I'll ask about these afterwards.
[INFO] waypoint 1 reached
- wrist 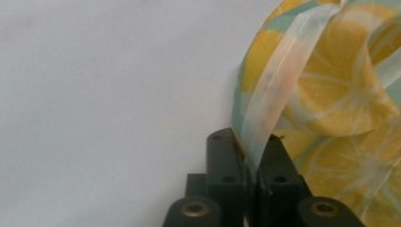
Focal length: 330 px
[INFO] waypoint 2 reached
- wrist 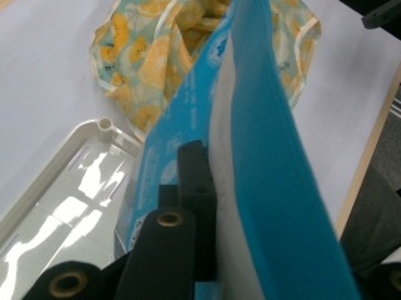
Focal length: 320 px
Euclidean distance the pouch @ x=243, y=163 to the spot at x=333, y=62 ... 48.9cm
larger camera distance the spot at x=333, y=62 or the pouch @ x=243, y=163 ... the spot at x=333, y=62
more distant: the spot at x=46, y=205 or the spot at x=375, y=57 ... the spot at x=375, y=57
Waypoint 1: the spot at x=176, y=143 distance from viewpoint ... 17.3cm
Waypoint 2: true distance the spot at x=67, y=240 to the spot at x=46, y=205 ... 4.2cm
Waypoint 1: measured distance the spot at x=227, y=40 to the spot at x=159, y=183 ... 10.3cm
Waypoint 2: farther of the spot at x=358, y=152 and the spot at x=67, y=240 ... the spot at x=358, y=152
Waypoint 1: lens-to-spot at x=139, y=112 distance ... 17.2cm
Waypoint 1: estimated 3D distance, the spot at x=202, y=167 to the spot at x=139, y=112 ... 4.3cm
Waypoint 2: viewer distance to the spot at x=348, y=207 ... 44.5cm
